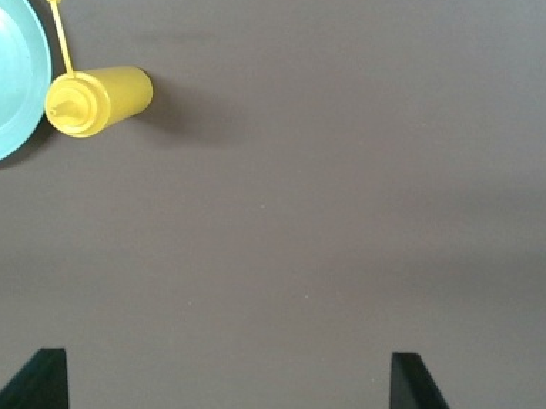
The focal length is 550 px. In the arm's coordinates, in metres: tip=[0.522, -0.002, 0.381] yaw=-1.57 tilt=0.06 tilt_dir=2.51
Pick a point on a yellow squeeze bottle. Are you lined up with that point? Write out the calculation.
Yellow squeeze bottle: at (103, 99)
Where the gripper would land: (268, 161)
Gap right in the image ≈ -0.114 m
Gap up in the image ≈ 0.069 m
Image right, in the arm's axes = (cos(yaw), sin(yaw)) = (cos(-1.57), sin(-1.57)) = (0.001, -1.000)
Image up, in the arm's axes = (-sin(yaw), cos(yaw)) = (1.000, 0.001)
Move = gap right × image right + gap up × image up = -0.114 × (0.001, -1.000) + 0.069 × (1.000, 0.001) = (0.069, 0.114) m
Goal = tip + move = (0.522, -0.002) + (0.069, 0.114) = (0.591, 0.112) m
Distance to move = √(0.069² + 0.114²) = 0.133 m
Lined up (within 0.02 m)? 0.133 ≥ 0.02, so no
